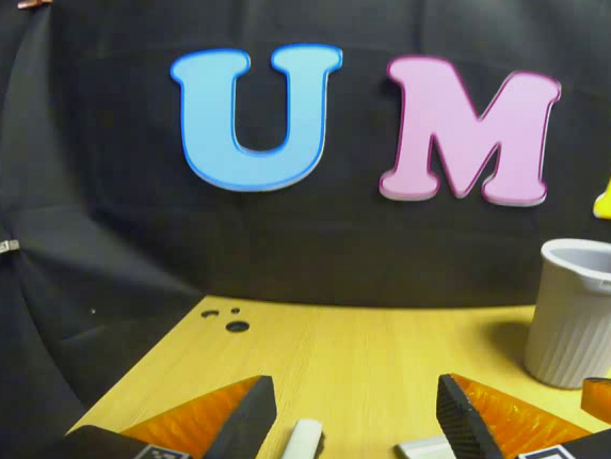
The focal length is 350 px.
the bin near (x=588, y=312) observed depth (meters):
0.363
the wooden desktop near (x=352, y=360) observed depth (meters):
0.611
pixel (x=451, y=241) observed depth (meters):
0.669
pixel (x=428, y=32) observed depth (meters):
0.500
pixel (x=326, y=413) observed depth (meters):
0.462
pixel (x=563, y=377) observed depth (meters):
0.399
